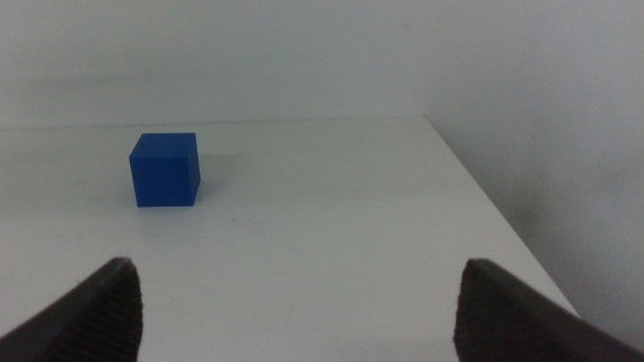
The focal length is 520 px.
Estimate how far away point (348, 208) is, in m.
0.461
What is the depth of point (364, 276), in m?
0.374
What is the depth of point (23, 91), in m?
0.642
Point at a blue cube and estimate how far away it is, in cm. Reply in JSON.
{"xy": [164, 158], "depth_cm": 45.3}
